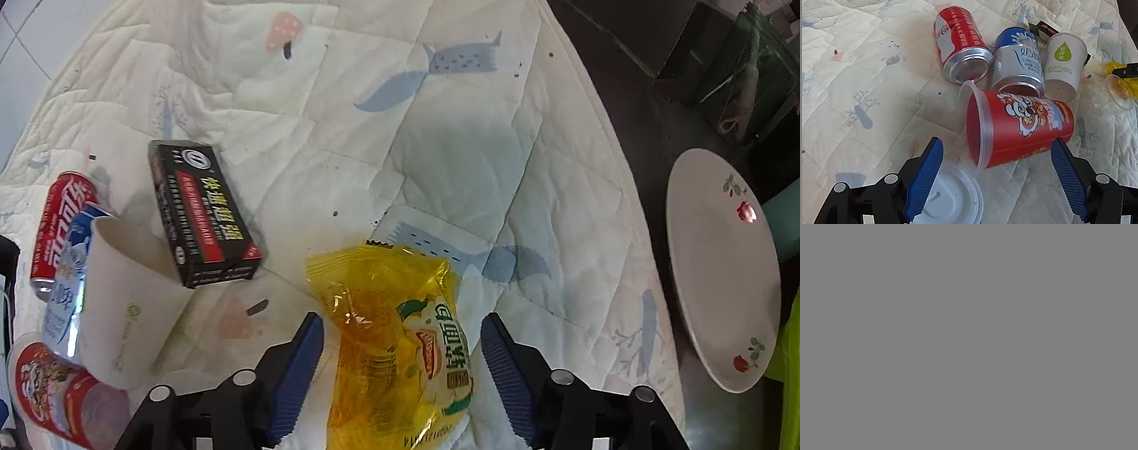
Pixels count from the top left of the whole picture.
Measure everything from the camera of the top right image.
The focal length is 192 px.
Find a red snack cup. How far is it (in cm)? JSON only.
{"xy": [1021, 126], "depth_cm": 16.0}
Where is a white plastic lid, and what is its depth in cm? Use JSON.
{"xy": [952, 204], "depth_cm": 15.5}
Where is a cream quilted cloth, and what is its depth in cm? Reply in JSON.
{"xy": [840, 63], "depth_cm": 23.0}
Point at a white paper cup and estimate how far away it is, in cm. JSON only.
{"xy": [1064, 67], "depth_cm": 23.9}
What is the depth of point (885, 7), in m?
0.267
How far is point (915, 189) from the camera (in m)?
0.073
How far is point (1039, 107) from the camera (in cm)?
18.1
